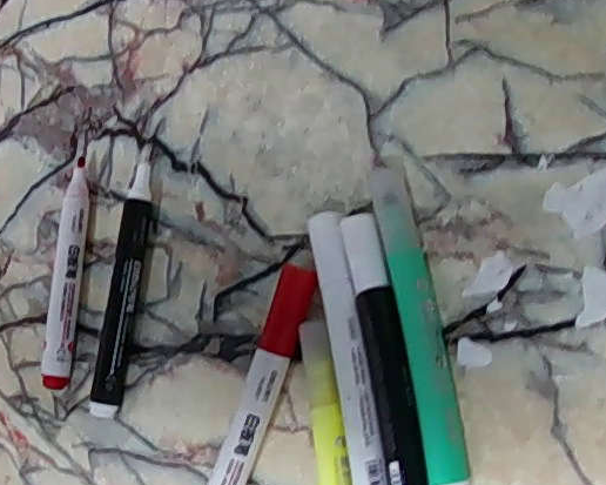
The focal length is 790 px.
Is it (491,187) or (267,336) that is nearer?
(491,187)

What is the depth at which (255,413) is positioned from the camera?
331 mm

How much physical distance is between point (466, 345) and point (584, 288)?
52mm

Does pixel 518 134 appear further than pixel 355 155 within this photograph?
No

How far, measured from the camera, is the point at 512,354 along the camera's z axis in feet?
0.950

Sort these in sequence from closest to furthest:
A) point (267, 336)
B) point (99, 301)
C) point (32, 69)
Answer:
point (267, 336) < point (99, 301) < point (32, 69)

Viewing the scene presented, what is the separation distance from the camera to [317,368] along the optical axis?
0.321 meters

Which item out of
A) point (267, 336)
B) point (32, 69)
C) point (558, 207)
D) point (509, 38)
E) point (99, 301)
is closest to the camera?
point (558, 207)

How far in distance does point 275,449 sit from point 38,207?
223mm

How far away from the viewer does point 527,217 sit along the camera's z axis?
0.297m

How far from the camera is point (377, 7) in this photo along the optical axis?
35.1cm

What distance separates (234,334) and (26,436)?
0.514 ft

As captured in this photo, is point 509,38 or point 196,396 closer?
point 509,38

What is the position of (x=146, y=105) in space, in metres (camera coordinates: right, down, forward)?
(-0.084, -0.075, 0.423)

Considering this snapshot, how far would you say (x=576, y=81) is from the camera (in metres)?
0.294

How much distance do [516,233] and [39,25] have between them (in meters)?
0.355

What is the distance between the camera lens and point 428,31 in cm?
33.4

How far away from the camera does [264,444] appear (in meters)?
0.340

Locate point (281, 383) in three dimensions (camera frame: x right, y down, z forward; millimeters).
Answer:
(-9, 59, 335)

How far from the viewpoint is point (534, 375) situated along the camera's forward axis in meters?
0.283

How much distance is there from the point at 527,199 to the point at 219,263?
153 millimetres

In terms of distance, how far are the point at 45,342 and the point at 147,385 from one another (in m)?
0.068

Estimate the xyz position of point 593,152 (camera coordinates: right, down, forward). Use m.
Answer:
(0.114, -0.034, 0.285)
